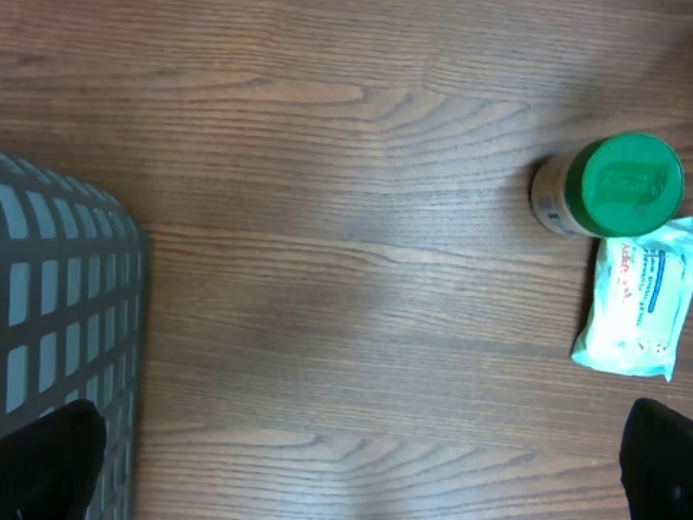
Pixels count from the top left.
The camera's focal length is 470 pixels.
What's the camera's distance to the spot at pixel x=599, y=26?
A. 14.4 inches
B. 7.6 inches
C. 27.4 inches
A
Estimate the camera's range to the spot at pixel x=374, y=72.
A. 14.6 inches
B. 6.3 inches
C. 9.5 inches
A
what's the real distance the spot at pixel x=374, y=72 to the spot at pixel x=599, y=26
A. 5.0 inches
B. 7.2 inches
B
